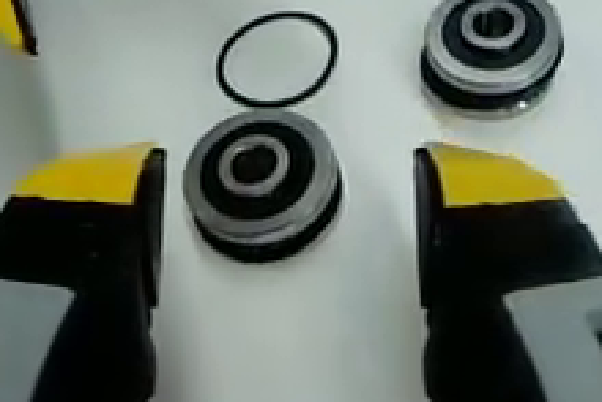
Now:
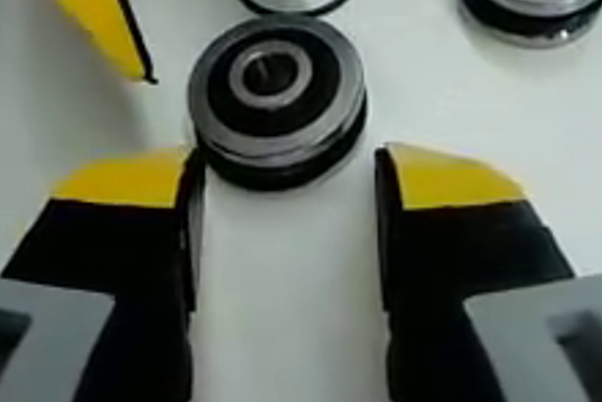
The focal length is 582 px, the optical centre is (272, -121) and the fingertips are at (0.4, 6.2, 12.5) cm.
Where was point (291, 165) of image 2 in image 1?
[278, 241]
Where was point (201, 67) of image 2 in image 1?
[194, 157]
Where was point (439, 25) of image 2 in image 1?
[405, 105]
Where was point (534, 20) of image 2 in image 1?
[491, 97]
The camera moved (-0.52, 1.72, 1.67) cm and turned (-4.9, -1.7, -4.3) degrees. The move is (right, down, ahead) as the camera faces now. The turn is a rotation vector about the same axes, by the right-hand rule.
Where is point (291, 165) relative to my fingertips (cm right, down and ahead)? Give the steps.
Same point in image 1: (278, 241)
Lens distortion: too large to triangulate
Depth by eye ≈ 11.4 cm
Right of the camera ≈ 0.4 cm
Down from the camera ≈ 6.1 cm
Offset = (right, down, depth) - fingertips = (0.4, 6.1, 11.4) - (0.4, 6.2, 12.5) = (0.0, -0.1, -1.1) cm
If I closed now, would that point be between the fingertips? yes
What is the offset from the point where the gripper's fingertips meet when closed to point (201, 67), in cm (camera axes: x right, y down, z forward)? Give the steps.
Same point in image 1: (194, 157)
Lens distortion: too large to triangulate
Depth by eye ≈ 13.5 cm
Right of the camera = (x - centre x) * depth / focal length = (201 - 272) * 13.5 / 582 = -1.6 cm
Down from the camera = (y - centre y) * depth / focal length = (67 - (-121)) * 13.5 / 582 = 4.4 cm
Offset = (right, down, depth) - fingertips = (-1.6, 4.4, 13.5) - (0.4, 6.2, 12.5) = (-2.0, -1.8, 1.0) cm
If I closed now, would that point be between the fingertips? maybe
